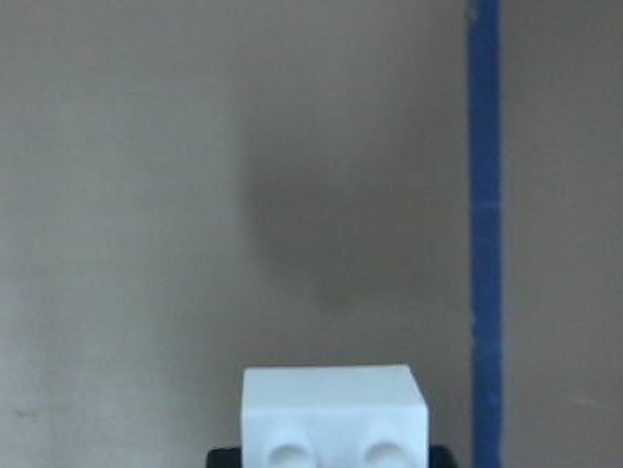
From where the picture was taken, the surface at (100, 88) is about 23.5 cm away.
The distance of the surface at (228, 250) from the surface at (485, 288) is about 8.2 cm.
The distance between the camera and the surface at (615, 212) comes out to 24.9 cm.
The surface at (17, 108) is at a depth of 23.5 cm.
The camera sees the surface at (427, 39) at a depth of 23.7 cm.
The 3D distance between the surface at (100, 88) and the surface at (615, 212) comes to 16.4 cm.
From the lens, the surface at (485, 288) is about 25.2 cm away.
